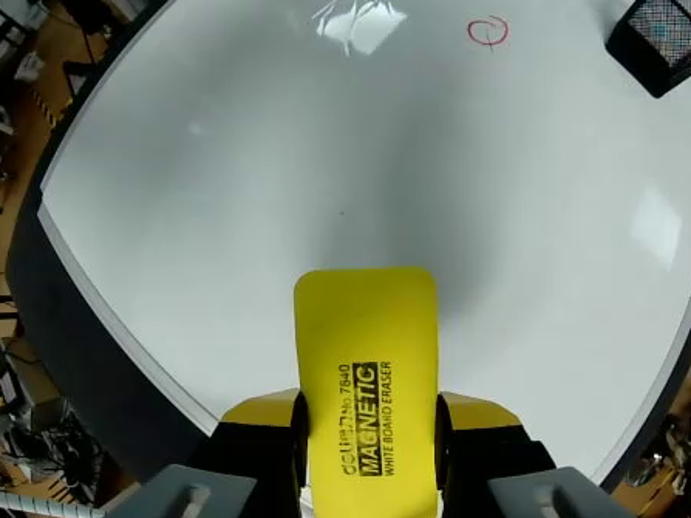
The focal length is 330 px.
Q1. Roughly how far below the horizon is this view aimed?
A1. 82 degrees

